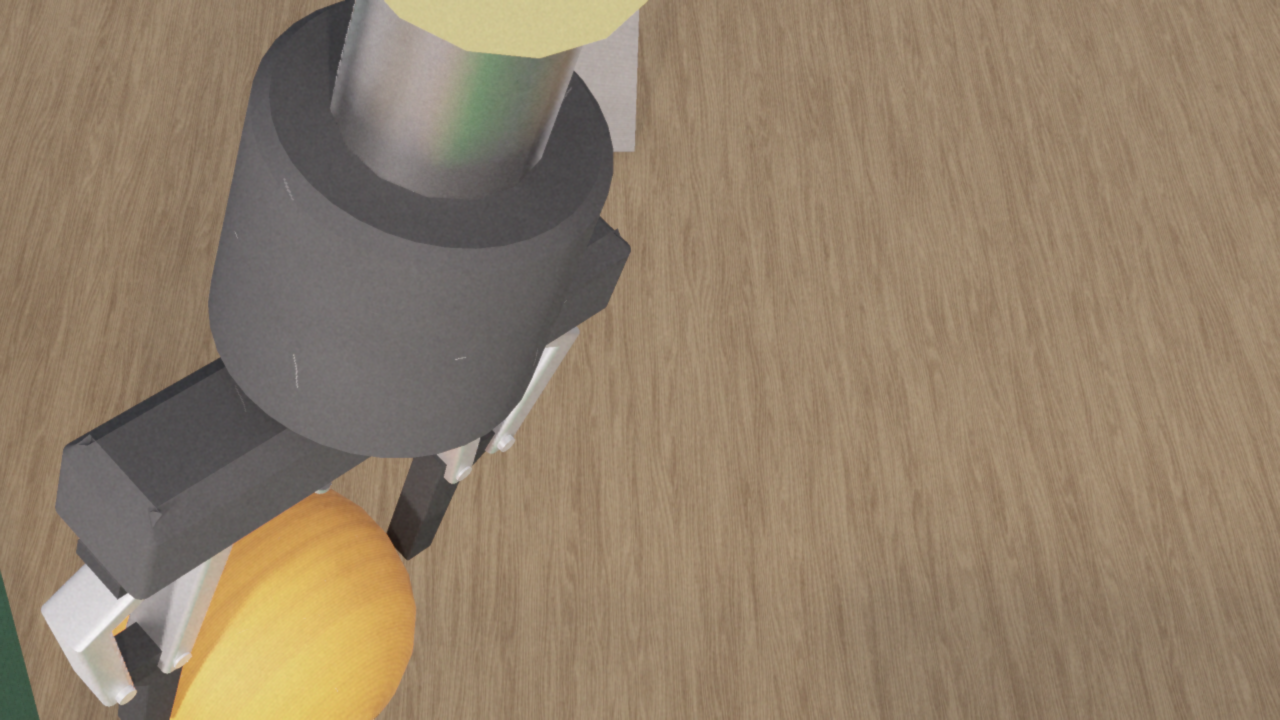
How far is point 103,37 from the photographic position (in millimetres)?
2696

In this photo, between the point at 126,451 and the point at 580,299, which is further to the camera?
the point at 580,299

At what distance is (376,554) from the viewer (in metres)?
0.538

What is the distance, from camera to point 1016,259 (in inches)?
96.03

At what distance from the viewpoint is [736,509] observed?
215.5 cm

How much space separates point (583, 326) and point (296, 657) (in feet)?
5.995

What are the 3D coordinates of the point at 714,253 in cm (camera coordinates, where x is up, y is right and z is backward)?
(11.8, 8.2, -243.3)

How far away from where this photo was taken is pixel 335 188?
1.259 ft

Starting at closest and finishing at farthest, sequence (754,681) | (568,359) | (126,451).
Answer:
(126,451) < (754,681) < (568,359)

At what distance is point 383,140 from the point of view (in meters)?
0.382

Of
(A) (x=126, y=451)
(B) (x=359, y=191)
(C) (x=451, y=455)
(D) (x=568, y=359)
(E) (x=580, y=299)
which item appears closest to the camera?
(B) (x=359, y=191)

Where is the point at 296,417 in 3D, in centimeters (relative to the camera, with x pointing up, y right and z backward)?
(-1.1, -6.6, -42.2)

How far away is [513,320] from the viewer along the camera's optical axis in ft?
1.326

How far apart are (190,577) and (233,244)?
0.086 m

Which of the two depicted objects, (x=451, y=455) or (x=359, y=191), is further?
(x=451, y=455)

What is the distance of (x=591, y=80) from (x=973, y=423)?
59.7 centimetres

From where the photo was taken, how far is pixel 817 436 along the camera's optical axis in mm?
2231

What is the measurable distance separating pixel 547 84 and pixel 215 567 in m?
0.144

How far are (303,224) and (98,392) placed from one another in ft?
6.328

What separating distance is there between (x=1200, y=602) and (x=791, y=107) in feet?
2.754

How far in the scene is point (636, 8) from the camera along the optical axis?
336mm

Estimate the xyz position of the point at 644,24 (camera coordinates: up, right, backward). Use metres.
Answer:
(0.419, 0.006, -2.747)

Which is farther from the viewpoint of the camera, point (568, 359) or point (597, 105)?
point (568, 359)
